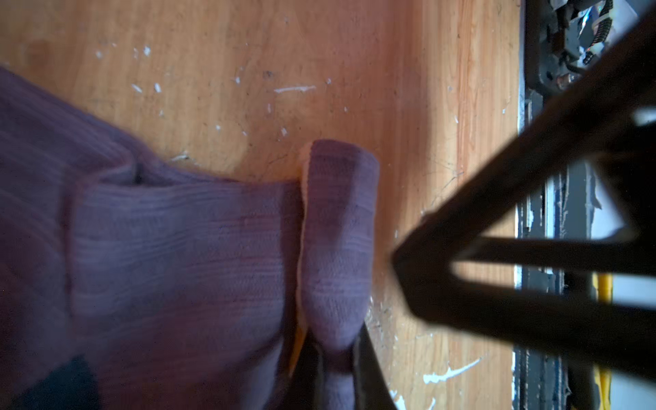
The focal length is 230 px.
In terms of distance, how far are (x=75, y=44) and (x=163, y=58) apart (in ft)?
0.079

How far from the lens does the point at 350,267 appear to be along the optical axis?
0.247 ft

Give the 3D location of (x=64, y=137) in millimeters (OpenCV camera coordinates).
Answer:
(-82, -17, 70)

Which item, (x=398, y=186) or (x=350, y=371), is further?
(x=398, y=186)

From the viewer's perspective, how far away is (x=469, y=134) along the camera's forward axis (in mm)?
157

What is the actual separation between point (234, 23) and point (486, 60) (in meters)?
0.170

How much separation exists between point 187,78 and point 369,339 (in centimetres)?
11.3

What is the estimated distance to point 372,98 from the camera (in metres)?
0.124

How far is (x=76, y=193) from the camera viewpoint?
6.8 centimetres

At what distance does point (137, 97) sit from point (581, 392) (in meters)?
0.348

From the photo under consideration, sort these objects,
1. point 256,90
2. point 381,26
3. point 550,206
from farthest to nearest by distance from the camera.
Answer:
point 550,206 → point 381,26 → point 256,90

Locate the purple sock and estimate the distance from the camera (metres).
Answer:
[185, 248], 0.081 metres

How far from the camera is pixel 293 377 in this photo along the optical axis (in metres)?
0.064

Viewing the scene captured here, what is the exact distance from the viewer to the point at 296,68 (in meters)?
0.107

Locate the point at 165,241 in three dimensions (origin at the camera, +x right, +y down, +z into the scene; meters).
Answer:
(-0.057, 0.014, 0.078)

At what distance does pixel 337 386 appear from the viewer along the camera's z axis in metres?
0.074

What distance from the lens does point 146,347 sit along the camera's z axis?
0.245 ft

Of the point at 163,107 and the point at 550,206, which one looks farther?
the point at 550,206
